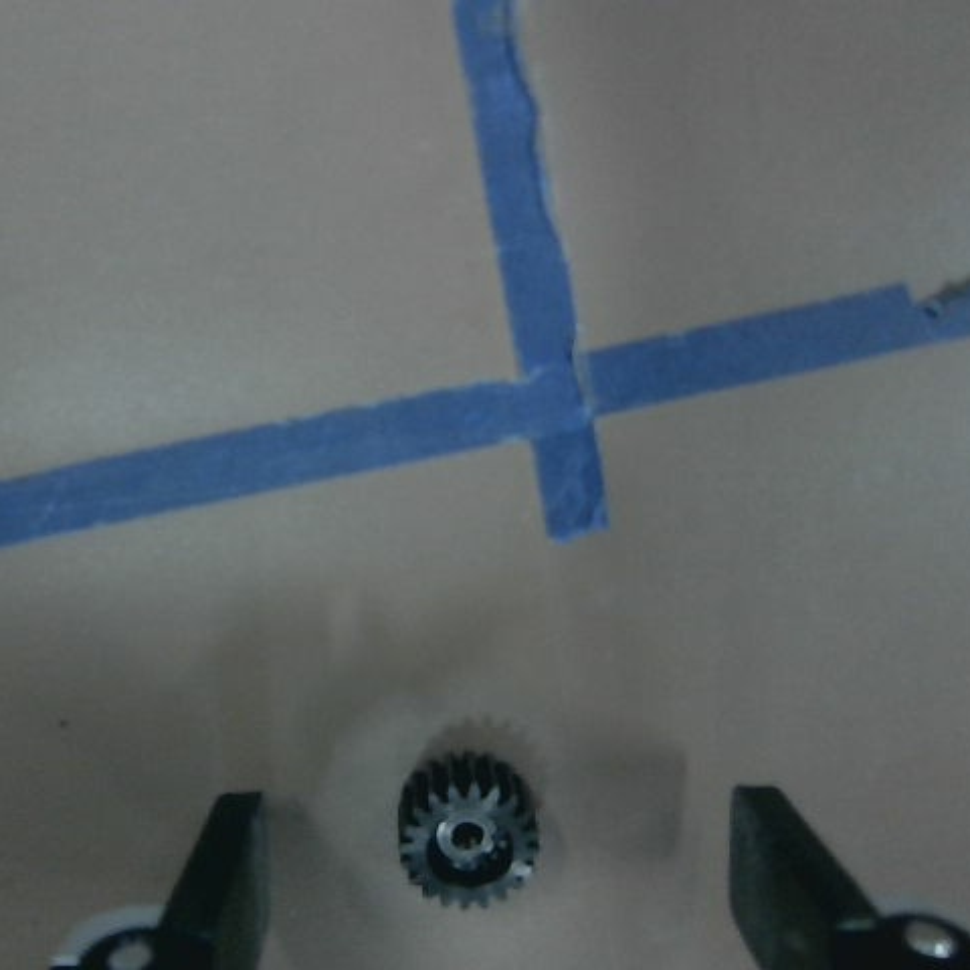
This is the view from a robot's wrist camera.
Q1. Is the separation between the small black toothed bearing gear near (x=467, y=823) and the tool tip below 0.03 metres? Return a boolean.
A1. true

